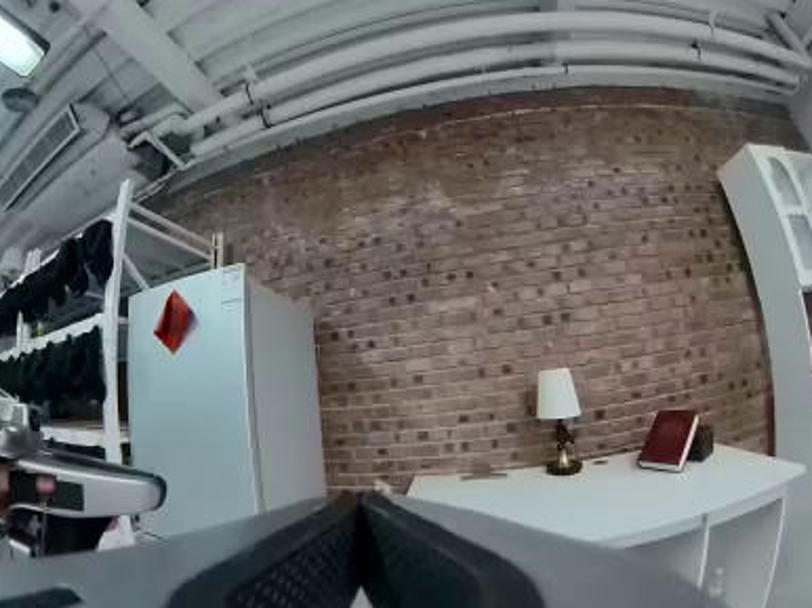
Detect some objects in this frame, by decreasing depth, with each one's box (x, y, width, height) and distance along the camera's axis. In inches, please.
1. table lamp: [536, 368, 47, 107], 39.0 in
2. red cloth: [154, 290, 40, 63], 35.2 in
3. white refrigerator: [126, 265, 200, 271], 32.1 in

